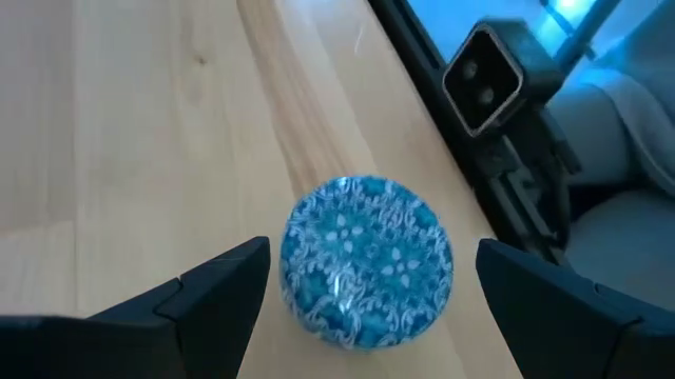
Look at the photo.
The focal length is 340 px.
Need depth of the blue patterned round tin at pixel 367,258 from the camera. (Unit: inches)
Approx. 4.4 in.

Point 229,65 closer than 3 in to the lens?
No.

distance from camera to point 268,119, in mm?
Approx. 185 mm.

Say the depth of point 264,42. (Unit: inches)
Approx. 8.4 in.

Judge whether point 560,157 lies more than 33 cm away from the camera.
No.

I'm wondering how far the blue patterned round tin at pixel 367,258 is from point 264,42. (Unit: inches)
Approx. 6.4 in.

